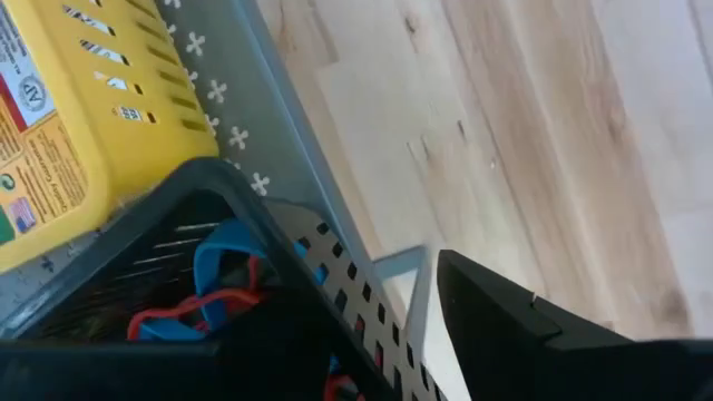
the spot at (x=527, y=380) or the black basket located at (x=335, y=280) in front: spot at (x=527, y=380)
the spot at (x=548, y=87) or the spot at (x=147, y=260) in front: spot at (x=147, y=260)
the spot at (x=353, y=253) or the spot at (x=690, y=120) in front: spot at (x=353, y=253)
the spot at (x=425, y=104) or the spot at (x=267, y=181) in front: spot at (x=267, y=181)
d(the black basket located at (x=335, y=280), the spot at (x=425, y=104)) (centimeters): 18.7
